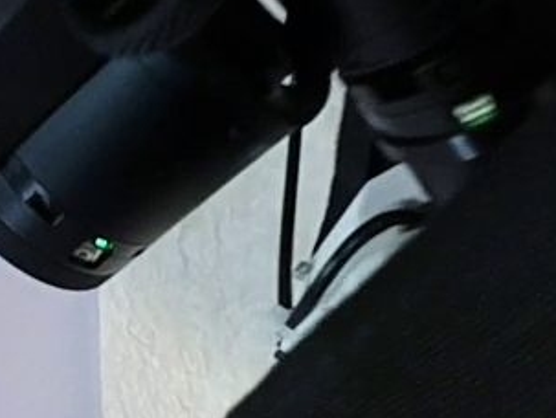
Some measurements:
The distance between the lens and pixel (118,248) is 0.122m.
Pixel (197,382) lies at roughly 0.494m from the camera.
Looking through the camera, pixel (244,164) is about 0.122m away.
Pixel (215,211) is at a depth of 0.460m.
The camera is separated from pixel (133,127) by 0.106m.
